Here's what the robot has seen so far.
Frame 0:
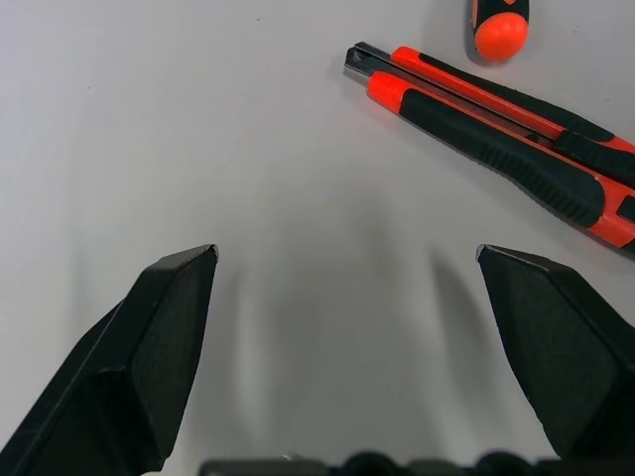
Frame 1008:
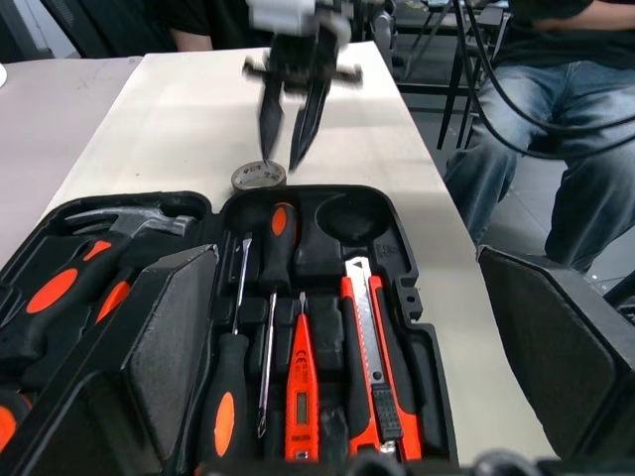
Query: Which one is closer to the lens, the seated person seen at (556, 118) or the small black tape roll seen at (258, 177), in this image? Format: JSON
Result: {"estimate": "small black tape roll"}
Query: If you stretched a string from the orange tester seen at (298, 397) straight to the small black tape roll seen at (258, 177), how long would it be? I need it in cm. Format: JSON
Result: {"estimate_cm": 22.2}
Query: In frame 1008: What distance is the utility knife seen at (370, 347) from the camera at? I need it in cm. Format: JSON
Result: {"estimate_cm": 23.2}
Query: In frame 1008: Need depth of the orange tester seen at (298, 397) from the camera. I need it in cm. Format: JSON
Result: {"estimate_cm": 20.8}
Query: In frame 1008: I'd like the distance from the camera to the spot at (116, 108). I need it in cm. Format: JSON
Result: {"estimate_cm": 50.2}
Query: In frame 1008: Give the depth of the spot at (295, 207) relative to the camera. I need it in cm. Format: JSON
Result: {"estimate_cm": 33.0}
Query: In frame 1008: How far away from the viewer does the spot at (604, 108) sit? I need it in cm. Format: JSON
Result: {"estimate_cm": 84.4}
